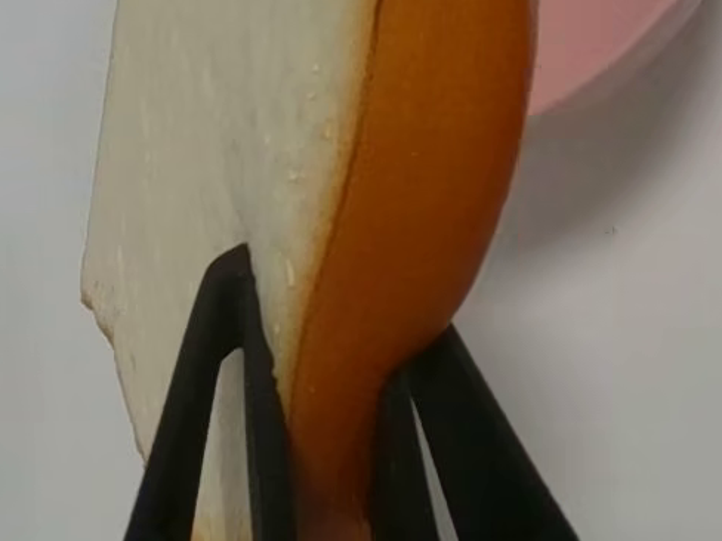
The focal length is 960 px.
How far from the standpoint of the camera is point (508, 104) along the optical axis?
9.4 cm

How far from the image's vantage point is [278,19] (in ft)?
0.339

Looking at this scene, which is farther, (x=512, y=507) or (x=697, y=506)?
(x=697, y=506)

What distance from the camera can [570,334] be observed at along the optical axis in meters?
0.268

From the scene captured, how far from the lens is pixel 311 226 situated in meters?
0.093

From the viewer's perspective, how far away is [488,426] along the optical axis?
0.097 m

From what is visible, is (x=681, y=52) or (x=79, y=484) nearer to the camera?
(x=681, y=52)

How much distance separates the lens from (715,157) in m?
0.253

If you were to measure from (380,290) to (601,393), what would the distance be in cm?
18.2

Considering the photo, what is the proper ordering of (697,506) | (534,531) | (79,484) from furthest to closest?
1. (79,484)
2. (697,506)
3. (534,531)

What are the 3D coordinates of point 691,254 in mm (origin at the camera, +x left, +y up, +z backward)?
(-82, 4, -254)

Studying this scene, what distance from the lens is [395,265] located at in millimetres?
95

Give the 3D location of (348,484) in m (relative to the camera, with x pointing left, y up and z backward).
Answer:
(0.002, -0.024, -0.106)

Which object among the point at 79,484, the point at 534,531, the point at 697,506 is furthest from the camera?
the point at 79,484

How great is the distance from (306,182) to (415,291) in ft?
0.050

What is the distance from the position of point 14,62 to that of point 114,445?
6.49 inches

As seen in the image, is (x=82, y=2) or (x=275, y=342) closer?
(x=275, y=342)

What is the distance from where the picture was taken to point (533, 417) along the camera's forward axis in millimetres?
272

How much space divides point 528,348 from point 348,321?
0.185 meters

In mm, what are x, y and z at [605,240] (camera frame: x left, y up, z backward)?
(-64, 8, -265)

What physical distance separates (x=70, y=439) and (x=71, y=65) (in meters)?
0.147

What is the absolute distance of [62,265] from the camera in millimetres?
366

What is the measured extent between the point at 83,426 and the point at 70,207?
86mm
